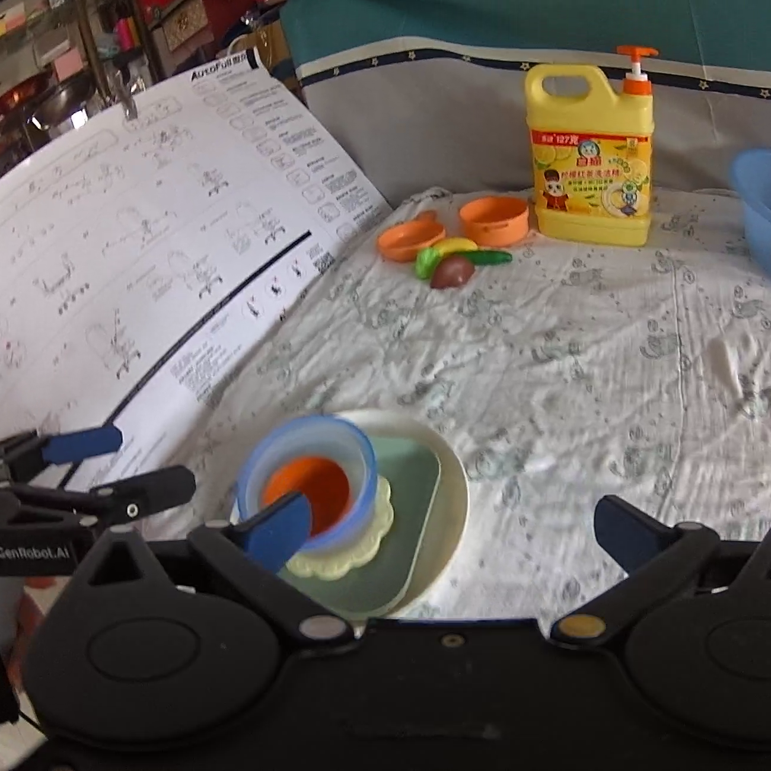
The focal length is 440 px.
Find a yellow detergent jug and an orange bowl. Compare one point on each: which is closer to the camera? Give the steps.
Yellow detergent jug: pixel (590, 143), depth ≈ 42.1 cm
Orange bowl: pixel (488, 226), depth ≈ 51.3 cm
Comparison: 42.1 < 51.3
Answer: yellow detergent jug
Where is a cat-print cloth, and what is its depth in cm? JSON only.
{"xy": [659, 376], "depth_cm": 35.4}
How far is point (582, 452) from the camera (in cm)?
31.6
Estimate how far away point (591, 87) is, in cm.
38.4
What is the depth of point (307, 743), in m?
0.035
